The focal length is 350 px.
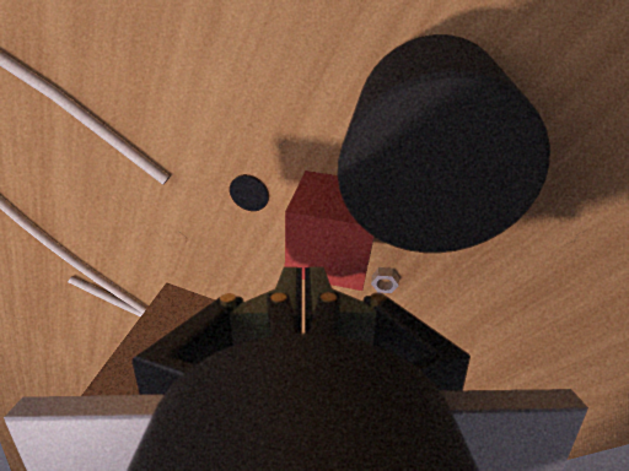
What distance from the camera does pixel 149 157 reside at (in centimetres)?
17.8

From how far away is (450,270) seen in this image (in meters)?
0.18

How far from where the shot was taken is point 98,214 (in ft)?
0.69

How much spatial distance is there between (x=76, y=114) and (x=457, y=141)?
0.17 meters

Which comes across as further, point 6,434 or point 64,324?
point 6,434

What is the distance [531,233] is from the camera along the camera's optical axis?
0.523 ft

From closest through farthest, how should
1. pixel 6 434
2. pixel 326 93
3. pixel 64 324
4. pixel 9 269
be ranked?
pixel 326 93 → pixel 9 269 → pixel 64 324 → pixel 6 434

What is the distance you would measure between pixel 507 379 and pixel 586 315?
7.1 centimetres

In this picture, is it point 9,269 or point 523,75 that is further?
point 9,269

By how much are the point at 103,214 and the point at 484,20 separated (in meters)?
0.21

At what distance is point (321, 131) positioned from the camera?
151 mm

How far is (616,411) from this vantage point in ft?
0.73

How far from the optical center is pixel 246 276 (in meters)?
0.22

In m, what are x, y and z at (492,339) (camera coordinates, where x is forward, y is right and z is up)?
(0.207, 0.105, -0.062)

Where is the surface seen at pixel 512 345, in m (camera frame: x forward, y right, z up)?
(0.206, 0.117, -0.065)

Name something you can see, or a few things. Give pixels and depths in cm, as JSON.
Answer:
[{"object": "coin", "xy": [248, 193], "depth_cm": 17.6}, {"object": "cube", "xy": [326, 232], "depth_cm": 13.8}, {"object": "cylinder", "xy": [441, 149], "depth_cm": 8.9}, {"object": "nut", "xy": [385, 285], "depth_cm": 19.4}]

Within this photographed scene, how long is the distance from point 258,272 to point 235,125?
0.302ft

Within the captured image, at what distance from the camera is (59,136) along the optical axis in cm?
18.2
